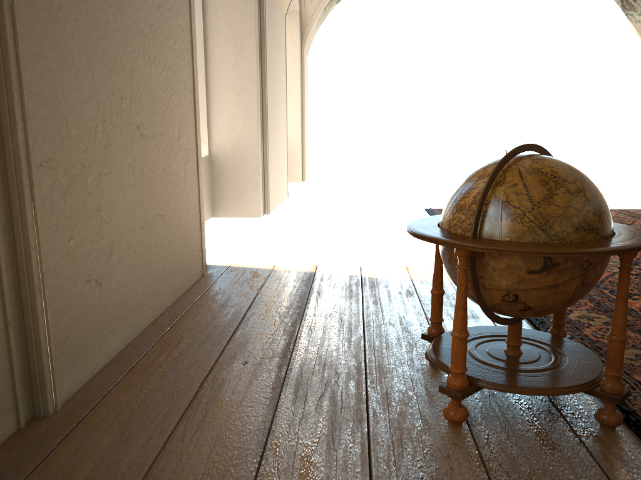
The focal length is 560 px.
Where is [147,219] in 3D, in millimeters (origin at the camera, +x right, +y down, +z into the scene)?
(-1377, -255, 4416)

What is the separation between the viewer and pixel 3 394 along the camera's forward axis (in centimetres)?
276

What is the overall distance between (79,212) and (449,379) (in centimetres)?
234

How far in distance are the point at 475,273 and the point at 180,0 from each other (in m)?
4.01

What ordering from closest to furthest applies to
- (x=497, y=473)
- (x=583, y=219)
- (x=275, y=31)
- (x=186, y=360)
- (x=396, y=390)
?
(x=497, y=473) < (x=583, y=219) < (x=396, y=390) < (x=186, y=360) < (x=275, y=31)

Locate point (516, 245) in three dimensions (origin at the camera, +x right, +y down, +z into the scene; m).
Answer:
(0.91, -0.02, 2.57)

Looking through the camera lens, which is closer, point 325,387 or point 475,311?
point 325,387

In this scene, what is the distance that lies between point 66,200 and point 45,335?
2.53 ft

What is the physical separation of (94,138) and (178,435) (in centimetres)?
193

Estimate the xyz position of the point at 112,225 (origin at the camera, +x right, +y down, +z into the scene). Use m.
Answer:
(-1.42, -0.18, 3.79)

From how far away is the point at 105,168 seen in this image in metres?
3.67

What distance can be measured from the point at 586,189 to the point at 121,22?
3.22 metres

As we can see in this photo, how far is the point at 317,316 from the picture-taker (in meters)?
4.66

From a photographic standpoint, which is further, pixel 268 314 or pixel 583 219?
pixel 268 314

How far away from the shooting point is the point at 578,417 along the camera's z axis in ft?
9.77

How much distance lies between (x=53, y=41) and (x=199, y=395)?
7.01ft

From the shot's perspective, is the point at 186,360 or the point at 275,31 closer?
the point at 186,360

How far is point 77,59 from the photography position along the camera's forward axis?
328cm

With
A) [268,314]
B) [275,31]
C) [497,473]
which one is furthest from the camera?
[275,31]

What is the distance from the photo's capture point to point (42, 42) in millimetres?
2913

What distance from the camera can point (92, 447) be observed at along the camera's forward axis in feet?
8.88

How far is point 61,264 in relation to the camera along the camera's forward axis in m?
3.12

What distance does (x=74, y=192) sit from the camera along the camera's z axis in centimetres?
326
